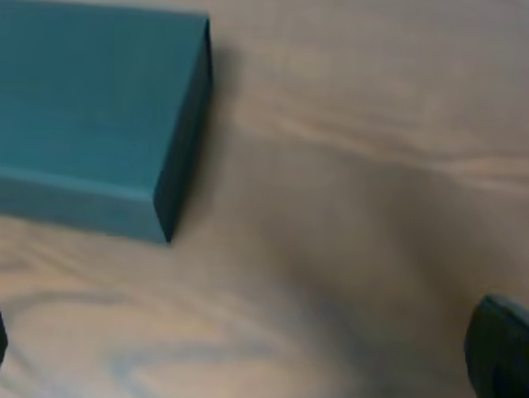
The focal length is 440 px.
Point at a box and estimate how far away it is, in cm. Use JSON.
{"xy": [49, 136], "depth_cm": 31.1}
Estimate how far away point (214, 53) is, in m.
0.464
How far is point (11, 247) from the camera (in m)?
0.358
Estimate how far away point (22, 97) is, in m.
0.332
